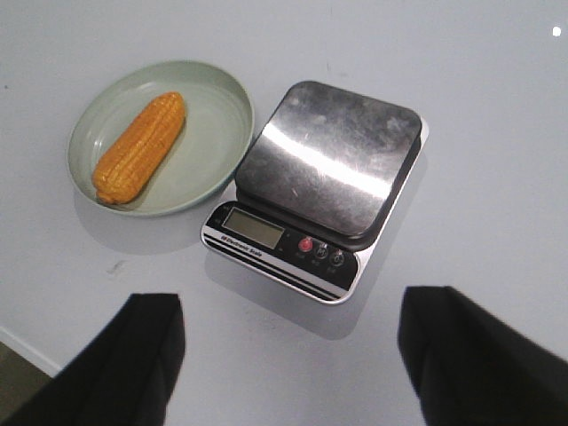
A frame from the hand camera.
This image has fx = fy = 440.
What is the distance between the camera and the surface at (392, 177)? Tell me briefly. Approximately 37.2 cm.
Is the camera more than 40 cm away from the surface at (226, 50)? Yes.
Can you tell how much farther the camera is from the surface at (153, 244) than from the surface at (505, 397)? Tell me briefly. by 33.9 cm
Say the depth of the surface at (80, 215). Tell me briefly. Maybe 44.5 cm.
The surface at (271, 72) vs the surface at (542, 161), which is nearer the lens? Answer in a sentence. Pretty sure it's the surface at (542, 161).
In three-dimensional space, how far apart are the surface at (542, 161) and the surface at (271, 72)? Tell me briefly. Roughly 29.5 cm in a straight line.
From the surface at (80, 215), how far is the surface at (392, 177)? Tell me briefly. Around 30.9 cm.
